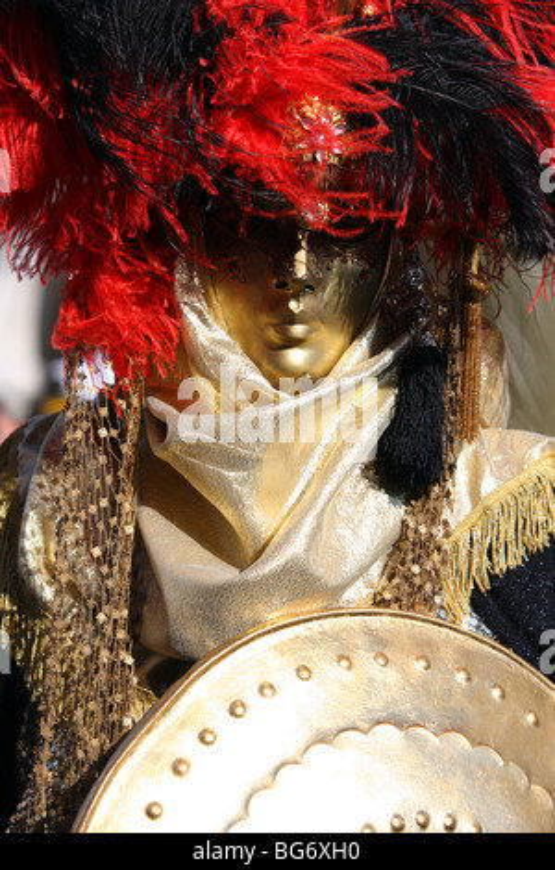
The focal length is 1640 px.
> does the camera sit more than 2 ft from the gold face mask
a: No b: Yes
b: Yes
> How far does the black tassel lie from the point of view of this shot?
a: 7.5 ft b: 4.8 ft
b: 4.8 ft
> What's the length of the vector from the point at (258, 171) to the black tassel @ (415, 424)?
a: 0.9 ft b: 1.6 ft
a: 0.9 ft
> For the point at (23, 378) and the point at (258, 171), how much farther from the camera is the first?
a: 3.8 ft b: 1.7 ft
b: 1.7 ft
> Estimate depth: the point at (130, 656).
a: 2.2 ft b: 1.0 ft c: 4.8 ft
c: 4.8 ft
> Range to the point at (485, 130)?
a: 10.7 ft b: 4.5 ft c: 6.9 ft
b: 4.5 ft
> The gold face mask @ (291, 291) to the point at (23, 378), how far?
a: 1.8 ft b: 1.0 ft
a: 1.8 ft
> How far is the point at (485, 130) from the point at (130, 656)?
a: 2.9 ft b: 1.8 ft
b: 1.8 ft
